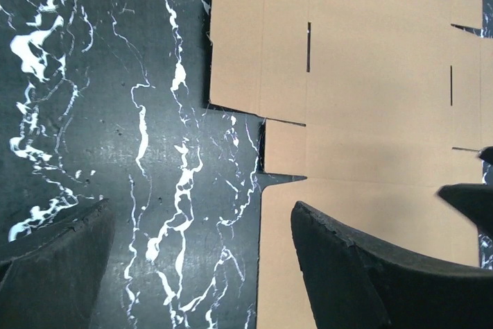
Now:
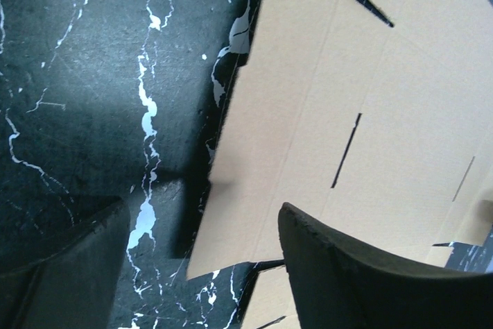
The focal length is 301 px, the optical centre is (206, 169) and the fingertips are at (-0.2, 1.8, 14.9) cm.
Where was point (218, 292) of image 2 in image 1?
[239, 137]
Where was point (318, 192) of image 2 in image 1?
[297, 74]
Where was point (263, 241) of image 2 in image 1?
[264, 101]
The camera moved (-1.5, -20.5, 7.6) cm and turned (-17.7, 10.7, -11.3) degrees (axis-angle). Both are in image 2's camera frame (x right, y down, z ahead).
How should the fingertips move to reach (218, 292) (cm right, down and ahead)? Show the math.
In image 1: (239, 137)
Lens distortion: small
With the camera's turn undone = (239, 137) rotated by (17.7, -10.7, 11.3) degrees = (199, 39)
Disparity in y = 39 - 292 = -253 px
Pixels from centre = 39 - 169 = -130 px
Depth = (focal length * move down - pixels from centre * move ahead) / disparity = (301 * (-20.5) - (-130) * 7.6) / (-253) = (-6170.5 - (-988)) / (-253) = -5182.5 / (-253) = 20.5 cm
Right of the camera = (x - centre x) * depth / focal length = (218 - 206) * 20.5 / 301 = 0.8 cm
Down from the camera = (y - centre y) * depth / focal length = (292 - 169) * 20.5 / 301 = 8.4 cm
From the fingertips = (right, down, depth) - fingertips = (0.8, 8.4, 20.5) - (-0.2, 1.8, 14.9) = (1.0, 6.6, 5.6) cm
Would closing now pinch that exact spot? no
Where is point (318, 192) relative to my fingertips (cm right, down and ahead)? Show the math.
In image 1: (297, 74)
Lens distortion: small
With the camera's turn undone = (297, 74) rotated by (17.7, -10.7, 11.3) degrees = (275, -17)
Disparity in y = -17 - 192 = -209 px
Pixels from centre = -17 - 169 = -186 px
Depth = (focal length * move down - pixels from centre * move ahead) / disparity = (301 * (-20.5) - (-186) * 7.6) / (-209) = (-6170.5 - (-1413.6)) / (-209) = -4756.9 / (-209) = 22.8 cm
Right of the camera = (x - centre x) * depth / focal length = (318 - 206) * 22.8 / 301 = 8.5 cm
Down from the camera = (y - centre y) * depth / focal length = (192 - 169) * 22.8 / 301 = 1.7 cm
From the fingertips = (right, down, depth) - fingertips = (8.5, 1.7, 22.8) - (-0.2, 1.8, 14.9) = (8.7, -0.1, 7.9) cm
Would closing now pinch that exact spot? no
